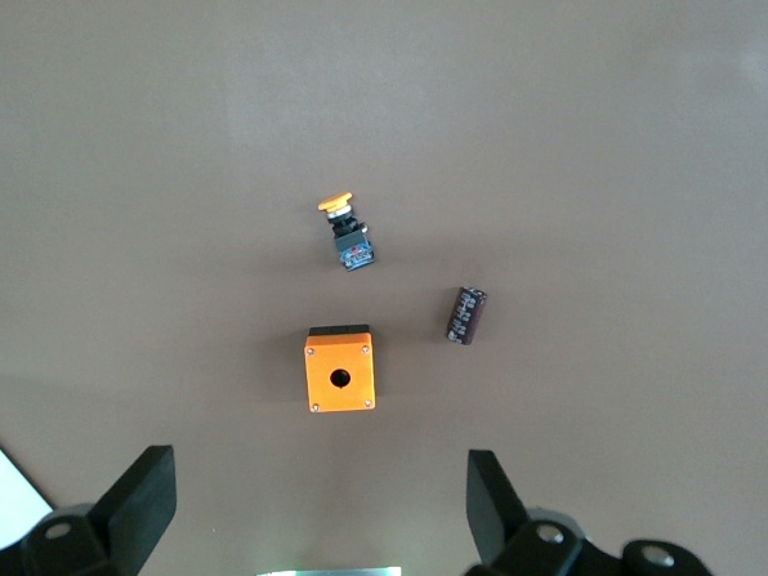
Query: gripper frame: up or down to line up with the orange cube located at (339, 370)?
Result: Down.
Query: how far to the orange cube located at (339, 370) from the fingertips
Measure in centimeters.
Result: 39 cm.
